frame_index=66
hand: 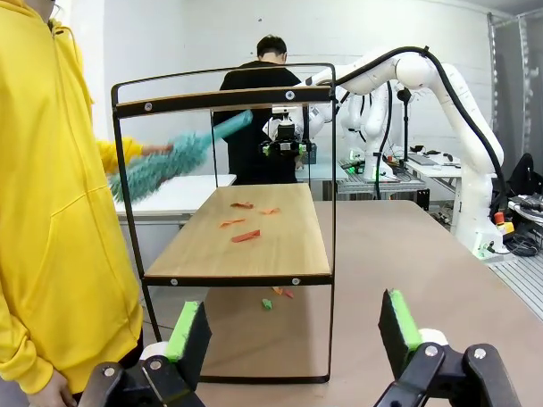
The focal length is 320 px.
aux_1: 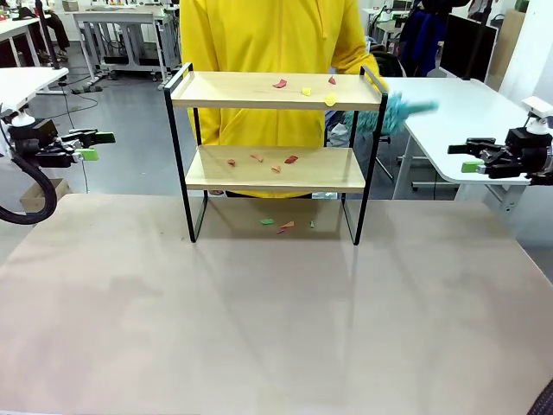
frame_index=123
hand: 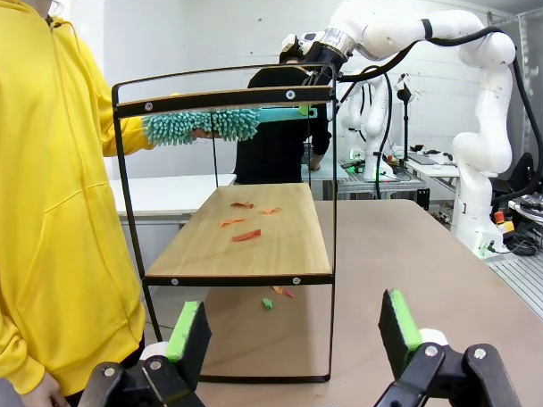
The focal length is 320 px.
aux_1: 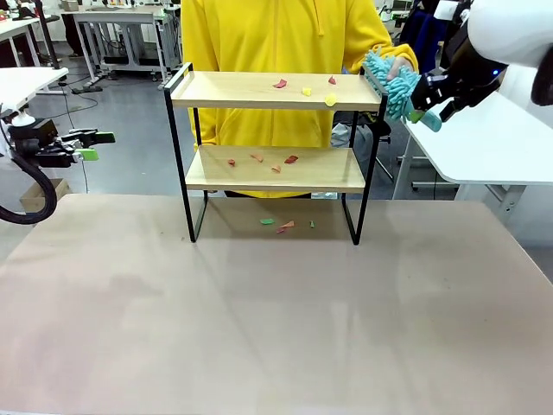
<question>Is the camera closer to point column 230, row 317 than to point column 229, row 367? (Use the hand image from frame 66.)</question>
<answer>Nope</answer>
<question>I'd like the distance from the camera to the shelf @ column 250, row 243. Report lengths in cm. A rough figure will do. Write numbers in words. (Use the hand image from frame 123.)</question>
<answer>Thirty-nine centimetres</answer>
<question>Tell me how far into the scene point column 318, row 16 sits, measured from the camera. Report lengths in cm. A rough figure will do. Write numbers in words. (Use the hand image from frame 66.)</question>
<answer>Three hundred seventeen centimetres</answer>
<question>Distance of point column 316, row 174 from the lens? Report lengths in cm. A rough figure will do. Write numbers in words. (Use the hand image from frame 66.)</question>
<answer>One hundred ninety-seven centimetres</answer>
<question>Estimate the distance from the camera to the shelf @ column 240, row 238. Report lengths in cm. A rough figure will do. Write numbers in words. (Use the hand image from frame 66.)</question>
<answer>Forty centimetres</answer>
